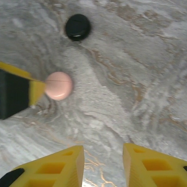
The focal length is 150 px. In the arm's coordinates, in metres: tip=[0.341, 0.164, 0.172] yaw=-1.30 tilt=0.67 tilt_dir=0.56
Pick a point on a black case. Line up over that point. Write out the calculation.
Black case: pixel (78, 27)
Going straight down, the gripper lands at: (123, 134)
Error right in the picture ~ -0.070 m
Error up in the picture ~ 0.185 m
Picture right, in the arm's axes = (cos(yaw), sin(yaw)) = (cos(-1.30), sin(-1.30)) = (0.267, -0.964)
Picture up, in the arm's axes = (-sin(yaw), cos(yaw)) = (0.964, 0.267)
Move = error right * picture right + error up * picture up = -0.070 * (0.267, -0.964) + 0.185 * (0.964, 0.267) = (0.160, 0.117) m
Target = tip + move = (0.341, 0.164) + (0.160, 0.117) = (0.501, 0.281) m
Length of the move = sqrt(0.160**2 + 0.117**2) = 0.198 m
Lined up before the move (within 0.02 m)? 0.198 >= 0.02, so no
